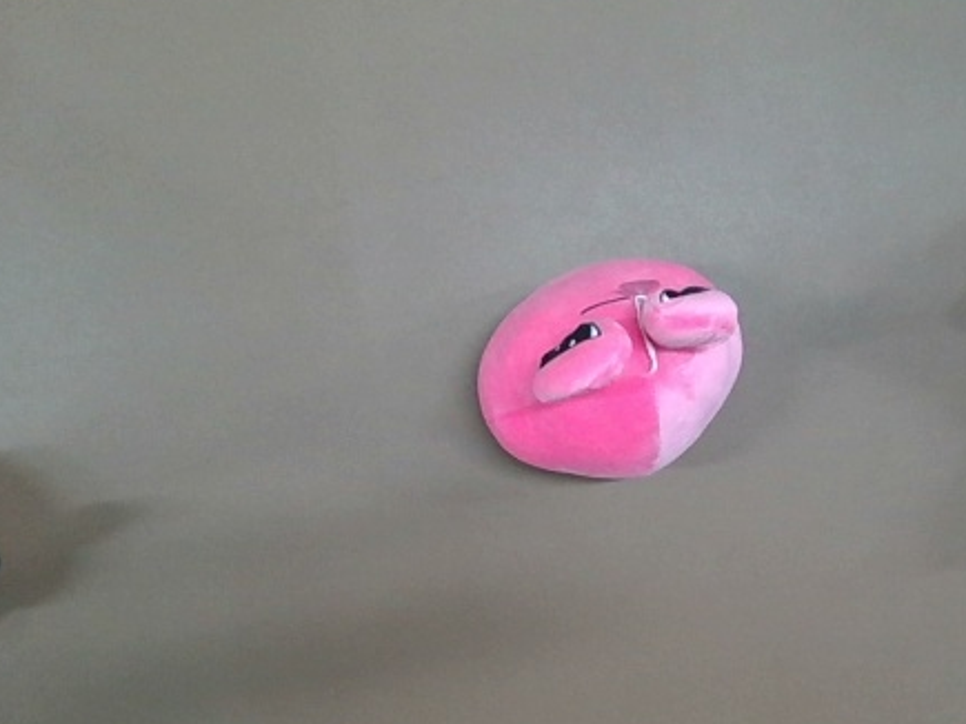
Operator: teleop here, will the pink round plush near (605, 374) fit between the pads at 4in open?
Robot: no
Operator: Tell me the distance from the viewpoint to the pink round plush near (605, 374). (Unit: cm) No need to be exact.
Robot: about 51cm
